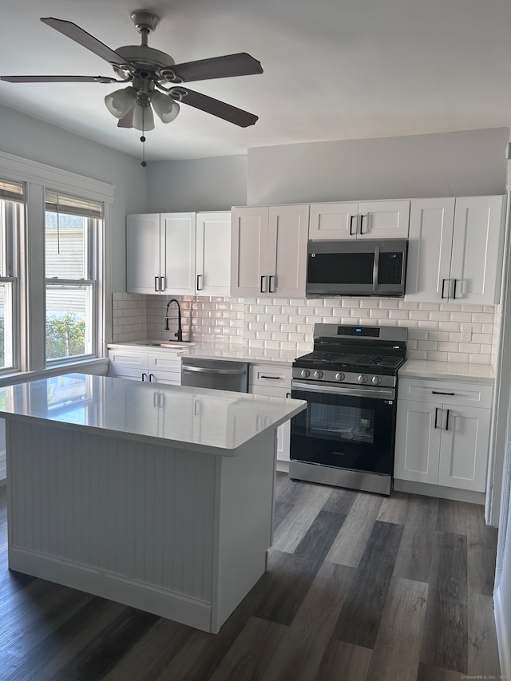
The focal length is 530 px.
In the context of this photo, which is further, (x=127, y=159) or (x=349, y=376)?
(x=127, y=159)

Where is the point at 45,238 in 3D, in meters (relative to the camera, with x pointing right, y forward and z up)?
(-1.70, 4.31, 0.83)

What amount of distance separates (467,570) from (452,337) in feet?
6.29

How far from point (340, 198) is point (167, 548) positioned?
321cm

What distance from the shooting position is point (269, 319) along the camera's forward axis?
487cm

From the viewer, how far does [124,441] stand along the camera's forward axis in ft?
7.84

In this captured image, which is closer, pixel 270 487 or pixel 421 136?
pixel 270 487

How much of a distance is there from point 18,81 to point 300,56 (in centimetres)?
142

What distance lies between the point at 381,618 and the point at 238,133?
140 inches

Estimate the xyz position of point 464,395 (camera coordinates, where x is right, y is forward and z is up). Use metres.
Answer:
(1.45, 3.69, -0.38)

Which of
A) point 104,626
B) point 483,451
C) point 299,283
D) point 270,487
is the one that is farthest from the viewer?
point 299,283

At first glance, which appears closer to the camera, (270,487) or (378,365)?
(270,487)

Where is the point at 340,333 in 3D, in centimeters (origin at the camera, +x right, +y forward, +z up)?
(73, 455, 6)

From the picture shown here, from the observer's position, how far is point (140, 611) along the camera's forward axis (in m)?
2.40

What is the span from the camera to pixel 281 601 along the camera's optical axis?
253 centimetres

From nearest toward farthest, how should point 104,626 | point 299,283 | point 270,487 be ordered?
point 104,626 < point 270,487 < point 299,283

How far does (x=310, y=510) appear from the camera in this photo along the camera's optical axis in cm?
360

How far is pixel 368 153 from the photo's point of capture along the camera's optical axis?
4.38 m

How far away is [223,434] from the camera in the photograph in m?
2.04

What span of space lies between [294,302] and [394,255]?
1055mm

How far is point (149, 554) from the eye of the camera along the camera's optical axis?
239 centimetres

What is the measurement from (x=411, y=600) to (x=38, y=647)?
1.68m

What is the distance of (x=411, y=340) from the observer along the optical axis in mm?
4375
